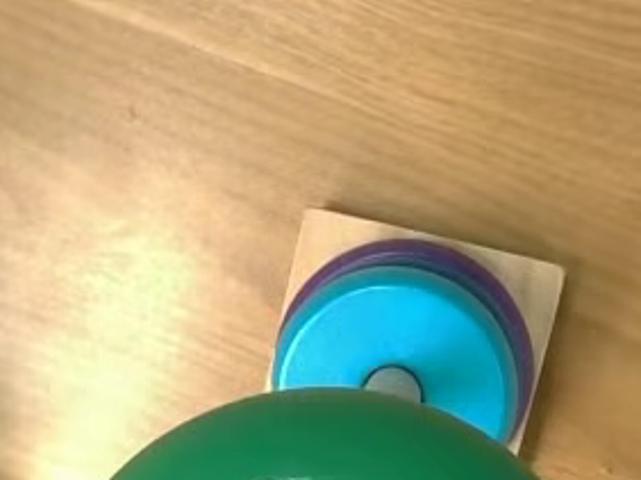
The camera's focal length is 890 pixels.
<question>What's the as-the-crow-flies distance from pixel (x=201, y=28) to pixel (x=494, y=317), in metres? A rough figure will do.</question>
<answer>0.14 metres</answer>
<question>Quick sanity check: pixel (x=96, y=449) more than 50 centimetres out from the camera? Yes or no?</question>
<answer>no</answer>
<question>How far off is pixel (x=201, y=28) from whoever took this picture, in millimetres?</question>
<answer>305 millimetres</answer>
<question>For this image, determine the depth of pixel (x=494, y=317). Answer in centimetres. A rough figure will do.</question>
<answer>23 centimetres</answer>
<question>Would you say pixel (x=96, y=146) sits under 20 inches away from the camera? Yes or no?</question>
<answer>yes</answer>
